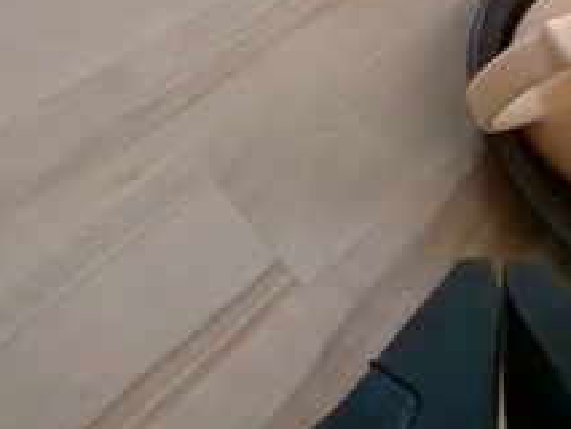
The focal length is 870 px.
Pixel (537, 164): how much farther than pixel (92, 186) (m)? Round it.
Around 0.05 meters
Compute the depth of pixel (290, 317) in camera coordinates. Answer in m. Round it.
Around 0.26 meters
Range to pixel (558, 46) (m)? Round it.
Around 0.22 meters
If I'm looking through this camera, how far away is pixel (6, 400) (m)? Round it.
Around 0.23 meters
Need depth of pixel (28, 264) from the camera. Answer in m. Round it.
Around 0.24 meters
What depth does the camera see pixel (49, 339) at (m)? Round it.
Around 0.24 meters
